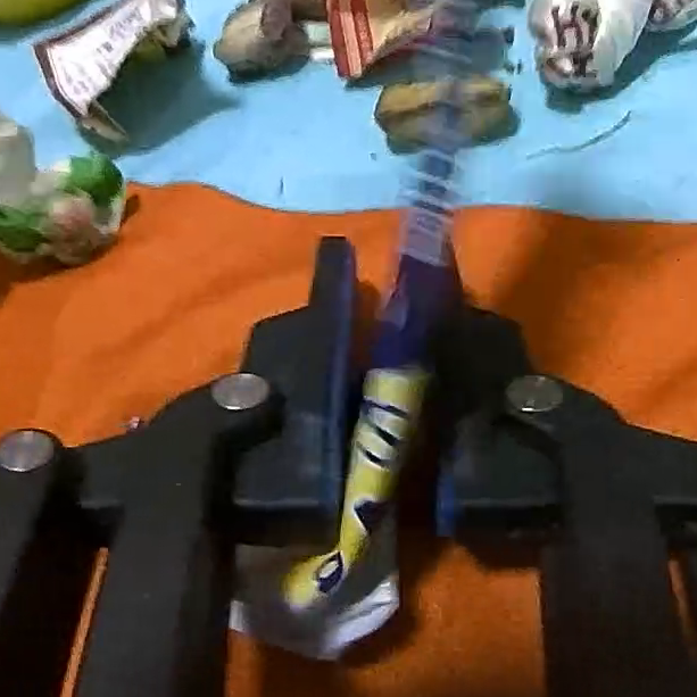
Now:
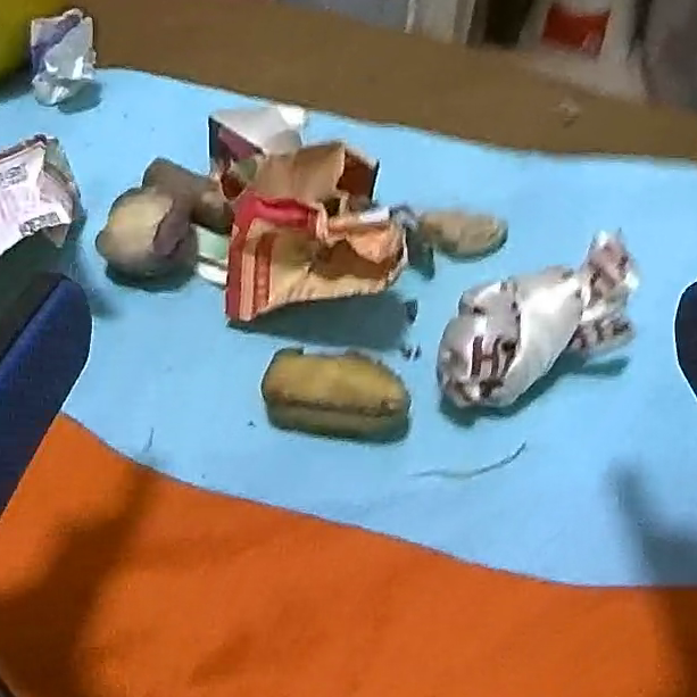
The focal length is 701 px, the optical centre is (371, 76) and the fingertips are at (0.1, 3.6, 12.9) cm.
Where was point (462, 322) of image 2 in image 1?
[539, 0]
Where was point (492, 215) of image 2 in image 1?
out of view
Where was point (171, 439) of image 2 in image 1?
[300, 182]
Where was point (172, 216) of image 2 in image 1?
[273, 4]
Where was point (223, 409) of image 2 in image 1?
[346, 149]
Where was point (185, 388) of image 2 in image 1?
[309, 141]
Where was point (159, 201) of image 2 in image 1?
[262, 2]
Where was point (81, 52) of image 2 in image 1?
out of view
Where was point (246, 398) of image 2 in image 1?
[366, 136]
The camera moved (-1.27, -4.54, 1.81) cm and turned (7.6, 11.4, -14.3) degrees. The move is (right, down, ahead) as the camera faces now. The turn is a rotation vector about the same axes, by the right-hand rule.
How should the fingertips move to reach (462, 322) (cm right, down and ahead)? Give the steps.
Match in image 1: (539, 0)
Lens distortion: small
With the camera's turn undone = (539, 0) rotated by (-7.6, -11.4, 14.3) degrees = (399, 119)
Parallax in y = 119 - 322 = -203 px
Pixels from centre = 119 - 76 = 43 px
Depth = (focal length · move down - pixels from centre · move ahead) / parallax = (701 · (-4.54) - 43 · 1.81) / (-203) = (-3182.54 - 77.83) / (-203) = -3260.37 / (-203) = 16.1 cm
Right of the camera ≈ 2.2 cm
Down from the camera ≈ 5.9 cm
From the fingertips = (right, down, depth) - fingertips = (2.2, 5.9, 16.1) - (0.1, 3.6, 12.9) = (2.1, 2.3, 3.2) cm
Between the fingers? no
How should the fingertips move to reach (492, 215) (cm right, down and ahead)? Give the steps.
Match in image 1: out of view, so can't triangulate
Estimated depth ≈ 21.7 cm
Right of the camera = (x - centre x) · depth / focal length = (492 - 371) · 21.7 / 701 = 3.7 cm
Down from the camera = (y - centre y) · depth / focal length = (215 - 76) · 21.7 / 701 = 4.3 cm
From the fingertips = (right, down, depth) - fingertips = (3.7, 4.3, 21.7) - (0.1, 3.6, 12.9) = (3.6, 0.7, 8.8) cm
Between the fingers? no
